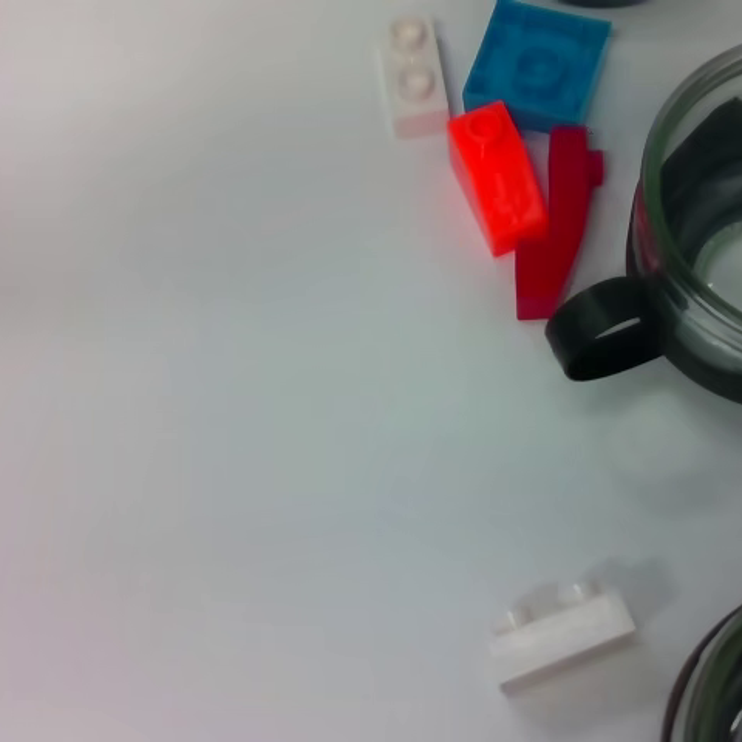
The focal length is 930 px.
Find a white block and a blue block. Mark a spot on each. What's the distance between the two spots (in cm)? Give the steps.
White block: pixel (416, 96), depth ≈ 25.6 cm
Blue block: pixel (540, 57), depth ≈ 25.3 cm
Offset across the image ≈ 3.5 cm
Depth offset = 25.6 - 25.3 = 0.3 cm
Straight-line distance = √(offset across the image² + depth offset²) = √(3.5² + 0.3²) = 3.5 cm
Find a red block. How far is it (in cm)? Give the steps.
Position in the image: (487, 153)
Edge pixels: (465, 192), (529, 163)
Apparent size = √((529 - 465)² + (192 - 163)²) = 70 px
Real size ≈ 1.8 cm
Distance = focal length · real size / apparent size = 930 · 1.8 / 70 = 23.9 cm
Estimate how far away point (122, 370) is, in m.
0.238
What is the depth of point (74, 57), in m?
0.274
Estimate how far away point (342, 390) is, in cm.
23.3
